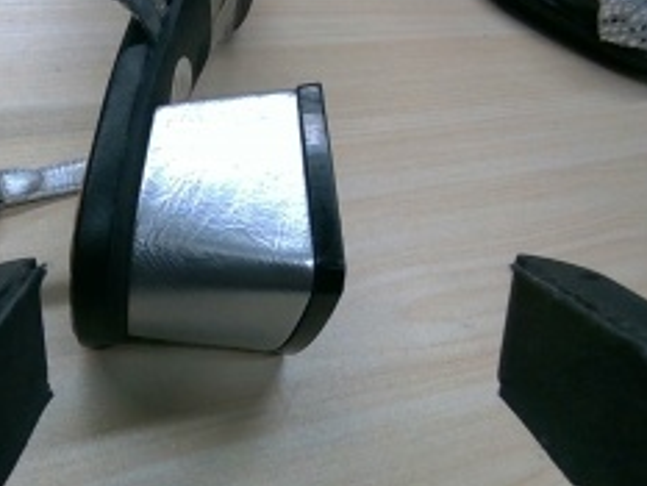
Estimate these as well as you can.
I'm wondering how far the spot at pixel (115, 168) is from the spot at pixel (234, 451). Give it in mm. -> about 72 mm
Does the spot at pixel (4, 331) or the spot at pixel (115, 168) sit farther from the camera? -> the spot at pixel (115, 168)
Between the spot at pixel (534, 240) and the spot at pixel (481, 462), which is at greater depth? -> the spot at pixel (534, 240)
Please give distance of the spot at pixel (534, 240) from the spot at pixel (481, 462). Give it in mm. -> about 87 mm
